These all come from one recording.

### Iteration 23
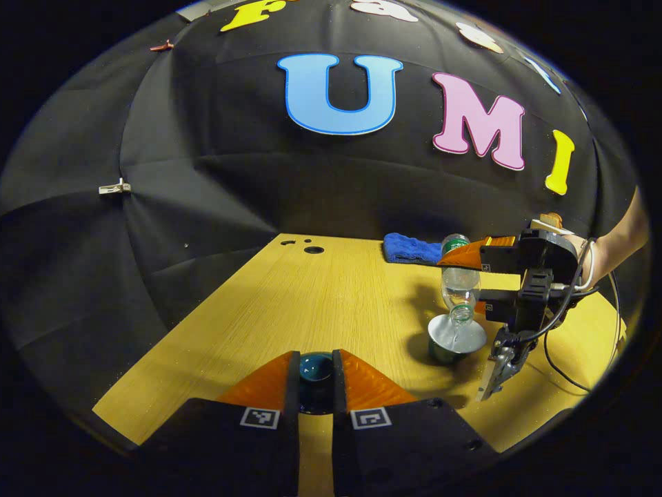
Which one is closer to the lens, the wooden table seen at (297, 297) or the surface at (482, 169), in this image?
the wooden table seen at (297, 297)
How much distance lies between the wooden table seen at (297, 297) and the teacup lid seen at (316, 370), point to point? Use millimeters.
~270mm
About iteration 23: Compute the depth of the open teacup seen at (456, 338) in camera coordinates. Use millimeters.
~214mm
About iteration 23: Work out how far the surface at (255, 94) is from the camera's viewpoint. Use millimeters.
~432mm

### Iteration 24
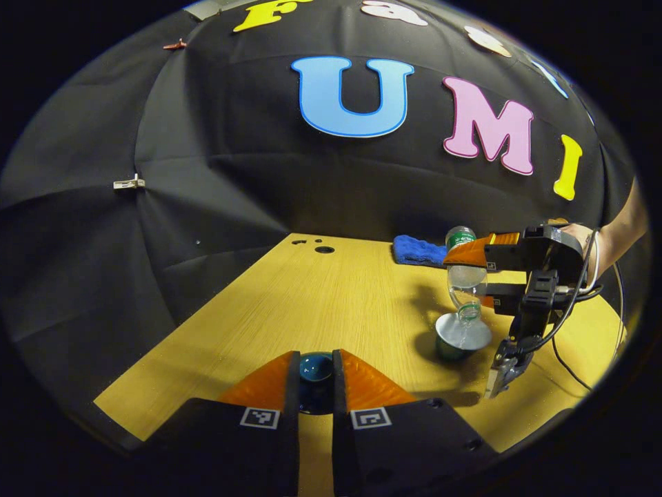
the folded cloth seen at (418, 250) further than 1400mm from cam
no
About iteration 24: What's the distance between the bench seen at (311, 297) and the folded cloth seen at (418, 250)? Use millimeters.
~353mm
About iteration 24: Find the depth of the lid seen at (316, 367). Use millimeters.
~112mm

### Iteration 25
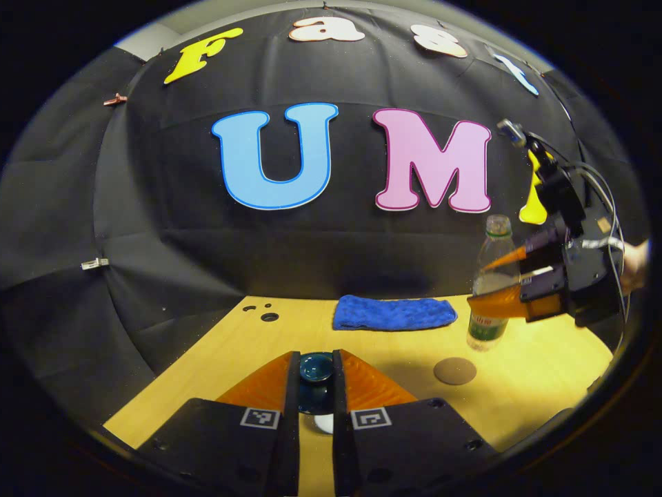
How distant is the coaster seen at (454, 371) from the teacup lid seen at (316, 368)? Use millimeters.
~395mm
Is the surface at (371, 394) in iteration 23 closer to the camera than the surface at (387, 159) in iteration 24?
yes
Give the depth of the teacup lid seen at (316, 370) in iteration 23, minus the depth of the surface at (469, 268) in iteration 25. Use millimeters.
-494mm
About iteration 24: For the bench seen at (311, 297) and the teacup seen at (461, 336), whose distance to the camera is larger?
the bench
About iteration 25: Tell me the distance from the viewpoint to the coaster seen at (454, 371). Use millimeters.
~329mm
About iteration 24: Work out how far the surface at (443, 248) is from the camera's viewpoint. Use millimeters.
~621mm
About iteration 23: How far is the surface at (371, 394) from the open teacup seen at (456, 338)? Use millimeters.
~201mm
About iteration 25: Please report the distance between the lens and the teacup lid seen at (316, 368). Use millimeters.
~117mm
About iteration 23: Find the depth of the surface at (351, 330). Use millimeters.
~287mm
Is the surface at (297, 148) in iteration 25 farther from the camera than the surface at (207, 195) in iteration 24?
no
